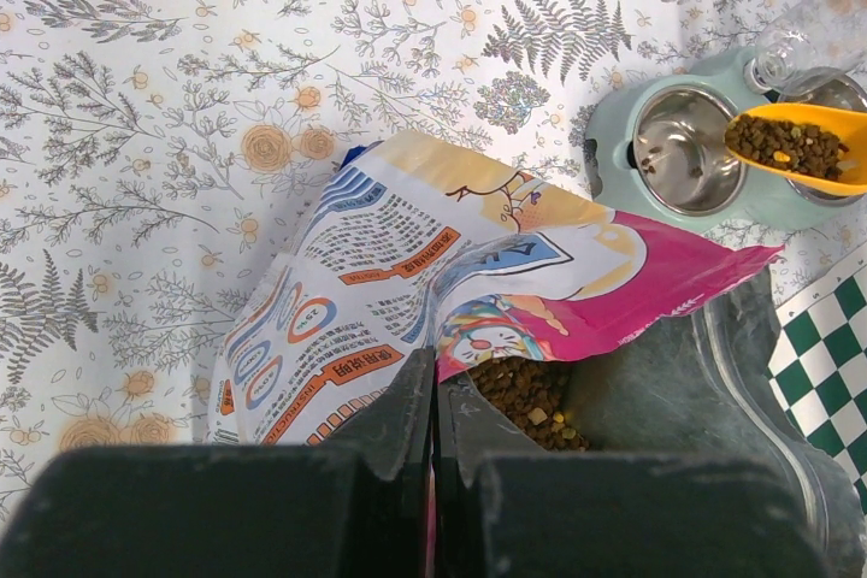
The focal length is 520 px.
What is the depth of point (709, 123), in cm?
48.0
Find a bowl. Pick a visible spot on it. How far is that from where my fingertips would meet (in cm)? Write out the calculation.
Where the fingertips would meet: pixel (434, 359), depth ≈ 14.9 cm
Bowl: pixel (692, 175), depth ≈ 49.0 cm
Forward = object depth - fingertip depth = 49.0 - 14.9 = 34.1 cm
Right of the fingertips ≈ 24.1 cm
Down from the fingertips ≈ -13.2 cm
Distance = sqrt(forward^2 + right^2 + down^2) = sqrt(34.1^2 + 24.1^2 + (-13.2)^2) = 43.8 cm
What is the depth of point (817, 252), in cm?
54.8
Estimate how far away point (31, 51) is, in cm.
38.8
